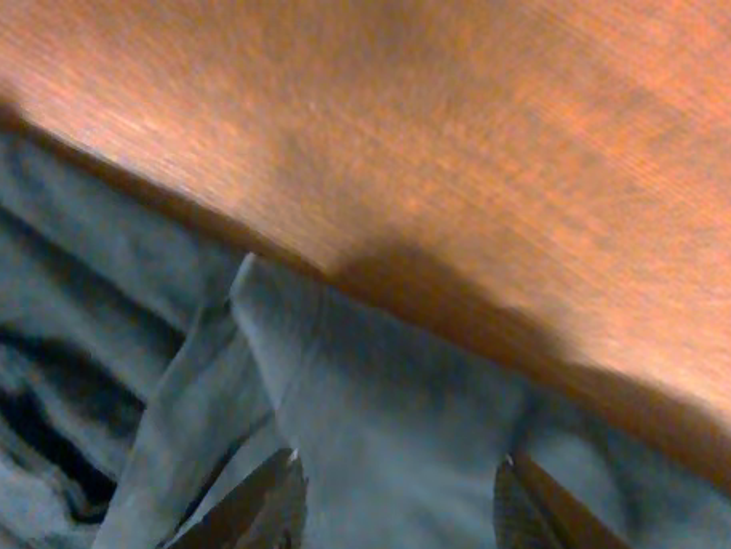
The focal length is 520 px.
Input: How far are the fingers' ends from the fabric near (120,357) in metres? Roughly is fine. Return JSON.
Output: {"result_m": 0.15}
